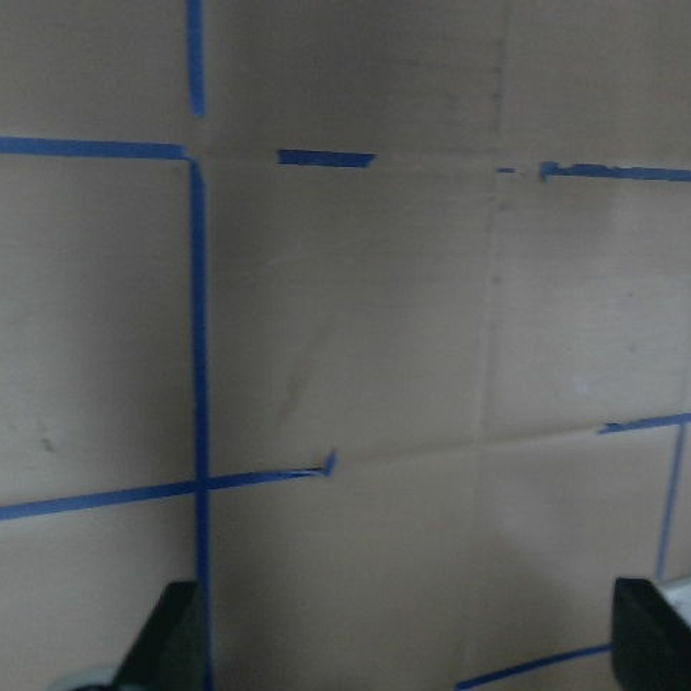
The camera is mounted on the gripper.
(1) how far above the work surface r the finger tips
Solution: 34.2 centimetres
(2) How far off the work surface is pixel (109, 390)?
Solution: 0.0 centimetres
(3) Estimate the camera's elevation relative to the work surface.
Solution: 46.9 centimetres
